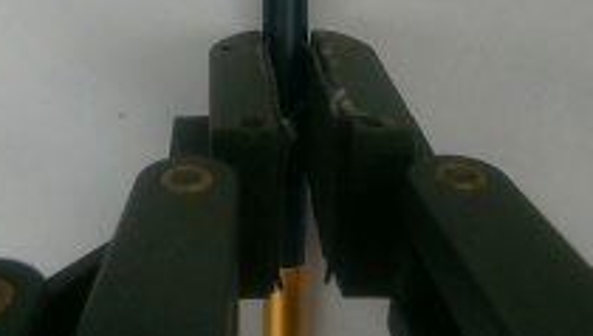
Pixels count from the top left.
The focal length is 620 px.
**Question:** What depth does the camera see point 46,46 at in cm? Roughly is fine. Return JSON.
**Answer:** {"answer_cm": 11}

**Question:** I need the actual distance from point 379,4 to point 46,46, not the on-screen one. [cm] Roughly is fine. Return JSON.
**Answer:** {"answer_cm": 6}

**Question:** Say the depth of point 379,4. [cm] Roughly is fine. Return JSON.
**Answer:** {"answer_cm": 11}

